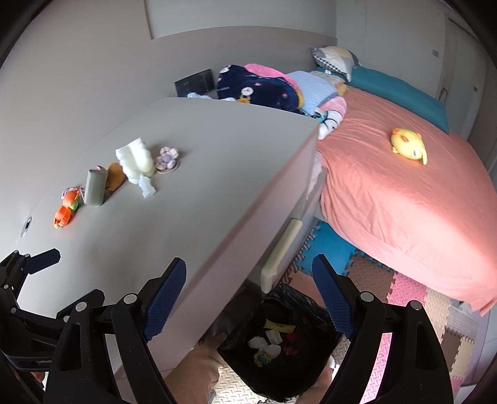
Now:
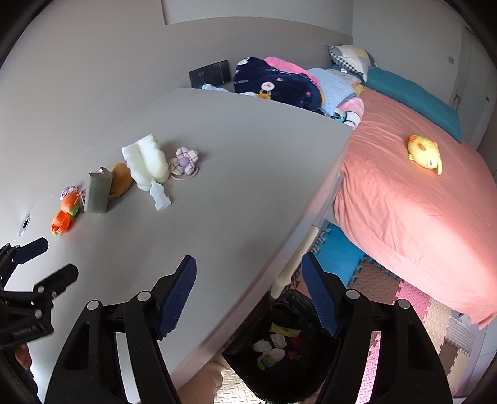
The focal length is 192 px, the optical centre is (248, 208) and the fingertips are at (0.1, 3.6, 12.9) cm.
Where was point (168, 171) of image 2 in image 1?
[153, 166]
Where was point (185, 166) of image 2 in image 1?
[168, 162]
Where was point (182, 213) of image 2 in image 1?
[164, 199]
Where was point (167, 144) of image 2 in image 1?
[154, 145]
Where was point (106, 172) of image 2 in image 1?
[103, 169]
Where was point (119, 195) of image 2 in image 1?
[113, 190]
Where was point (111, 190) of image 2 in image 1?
[107, 185]
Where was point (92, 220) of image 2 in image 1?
[90, 212]
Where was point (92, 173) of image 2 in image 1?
[91, 170]
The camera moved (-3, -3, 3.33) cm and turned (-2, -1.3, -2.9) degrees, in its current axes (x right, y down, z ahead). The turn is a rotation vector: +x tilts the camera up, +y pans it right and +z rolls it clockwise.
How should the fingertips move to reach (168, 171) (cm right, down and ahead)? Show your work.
Same point in image 1: (153, 166)
Lens distortion: too large to triangulate
Estimated depth ≈ 21.0 cm
Right of the camera ≈ -9.6 cm
Down from the camera ≈ -4.4 cm
From the fingertips = (right, down, depth) - fingertips = (-9.6, -4.4, 21.0) - (0.1, 3.6, 12.9) = (-9.7, -8.0, 8.1) cm
Between the fingers? no
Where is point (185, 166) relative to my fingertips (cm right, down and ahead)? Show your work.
Same point in image 1: (168, 162)
Lens distortion: too large to triangulate
Estimated depth ≈ 22.0 cm
Right of the camera ≈ -7.7 cm
Down from the camera ≈ -5.0 cm
From the fingertips = (right, down, depth) - fingertips = (-7.7, -5.0, 22.0) - (0.1, 3.6, 12.9) = (-7.8, -8.6, 9.1) cm
Between the fingers? no
